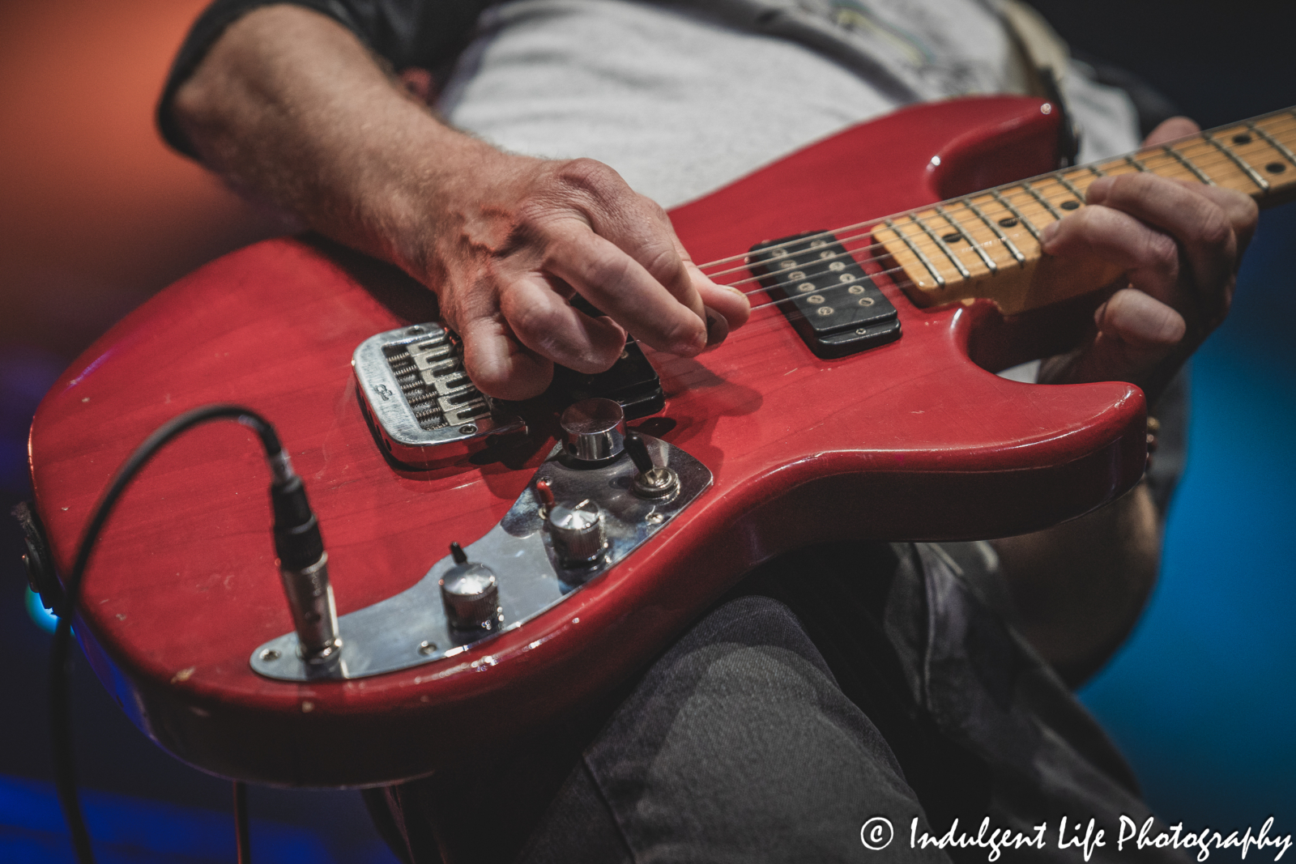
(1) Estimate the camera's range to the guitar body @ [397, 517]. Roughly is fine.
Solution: About 35 cm.
